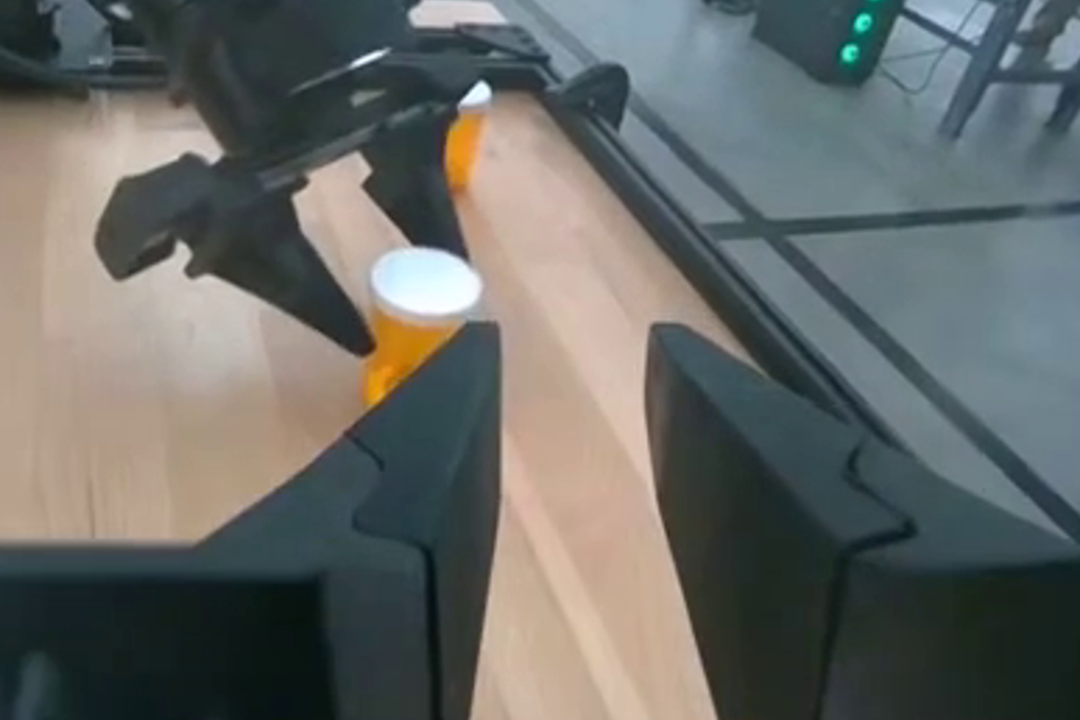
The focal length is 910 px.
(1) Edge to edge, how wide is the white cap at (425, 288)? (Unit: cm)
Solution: 4.4 cm
